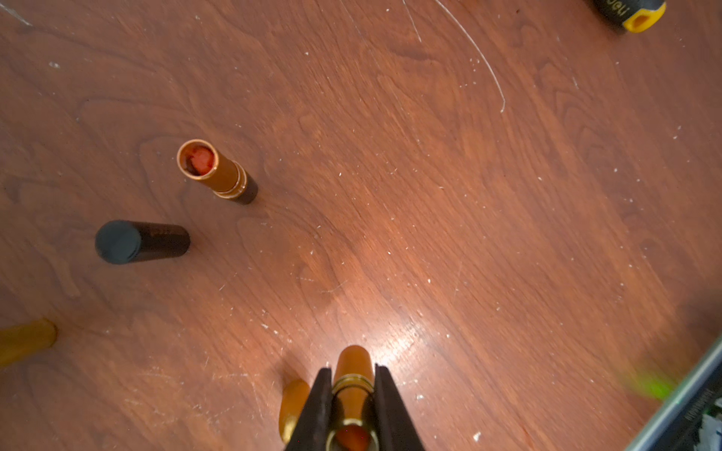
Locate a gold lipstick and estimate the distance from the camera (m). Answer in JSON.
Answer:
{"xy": [353, 357], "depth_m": 0.094}

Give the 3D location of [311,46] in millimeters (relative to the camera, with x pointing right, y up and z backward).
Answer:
(-32, 125, -181)

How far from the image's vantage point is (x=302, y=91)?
18.0cm

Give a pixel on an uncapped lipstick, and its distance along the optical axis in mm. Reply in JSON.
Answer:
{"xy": [215, 172], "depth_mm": 115}

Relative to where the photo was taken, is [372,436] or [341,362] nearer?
[372,436]

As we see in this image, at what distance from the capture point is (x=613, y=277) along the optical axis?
215 mm

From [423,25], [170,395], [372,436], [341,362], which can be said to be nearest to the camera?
[372,436]

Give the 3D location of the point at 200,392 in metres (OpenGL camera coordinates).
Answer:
(-0.103, -0.100, -0.169)

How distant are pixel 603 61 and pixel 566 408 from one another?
275 millimetres

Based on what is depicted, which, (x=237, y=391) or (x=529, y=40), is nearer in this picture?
(x=237, y=391)

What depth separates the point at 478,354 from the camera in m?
0.196

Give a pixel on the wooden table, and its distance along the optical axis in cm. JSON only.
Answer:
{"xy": [469, 233], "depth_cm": 19.7}

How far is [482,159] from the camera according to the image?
7.84 inches

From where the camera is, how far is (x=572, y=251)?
21.0 centimetres

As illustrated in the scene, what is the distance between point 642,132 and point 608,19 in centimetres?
9.6

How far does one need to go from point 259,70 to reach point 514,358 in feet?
0.915

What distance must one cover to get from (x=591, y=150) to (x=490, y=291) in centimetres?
14.4

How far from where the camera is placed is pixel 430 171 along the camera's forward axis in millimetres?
193

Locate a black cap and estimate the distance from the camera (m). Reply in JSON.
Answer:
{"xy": [136, 242], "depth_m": 0.124}

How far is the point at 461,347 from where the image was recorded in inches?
7.66

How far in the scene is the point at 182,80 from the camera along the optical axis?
17.0 cm
